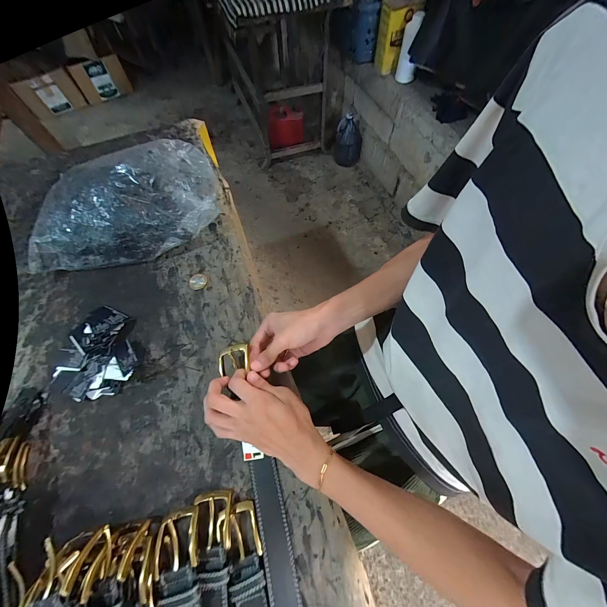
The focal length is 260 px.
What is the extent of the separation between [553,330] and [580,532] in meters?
0.150

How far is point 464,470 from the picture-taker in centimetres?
32.7

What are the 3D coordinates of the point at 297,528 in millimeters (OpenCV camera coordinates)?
(-7, 265, 307)

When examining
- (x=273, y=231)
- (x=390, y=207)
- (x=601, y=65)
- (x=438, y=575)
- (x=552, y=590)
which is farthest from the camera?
(x=390, y=207)

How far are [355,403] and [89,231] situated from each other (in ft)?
1.671

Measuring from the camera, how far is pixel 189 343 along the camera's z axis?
401 millimetres

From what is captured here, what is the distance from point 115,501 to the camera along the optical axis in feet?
1.045

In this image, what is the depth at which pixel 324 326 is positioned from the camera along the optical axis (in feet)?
1.142

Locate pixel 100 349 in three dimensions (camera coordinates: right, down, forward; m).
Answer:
(-0.296, 0.067, 0.381)

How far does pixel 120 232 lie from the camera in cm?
40.1

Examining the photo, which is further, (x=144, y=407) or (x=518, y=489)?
(x=144, y=407)

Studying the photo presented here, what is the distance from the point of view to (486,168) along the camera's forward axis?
0.215 m

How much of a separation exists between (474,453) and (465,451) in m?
0.012

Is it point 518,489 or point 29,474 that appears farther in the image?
point 29,474

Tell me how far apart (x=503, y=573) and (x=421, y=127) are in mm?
1507

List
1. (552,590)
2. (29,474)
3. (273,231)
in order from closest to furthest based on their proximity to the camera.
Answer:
(552,590), (29,474), (273,231)

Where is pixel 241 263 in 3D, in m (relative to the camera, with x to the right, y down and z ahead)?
(-0.109, -0.071, 0.462)

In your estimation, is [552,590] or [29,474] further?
[29,474]

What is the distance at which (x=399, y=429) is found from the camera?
15.69 inches

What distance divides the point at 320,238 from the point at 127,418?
1.250 meters

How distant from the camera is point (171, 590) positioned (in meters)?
0.264

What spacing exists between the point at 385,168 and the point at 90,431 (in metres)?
1.696

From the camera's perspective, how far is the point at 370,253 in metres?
1.428
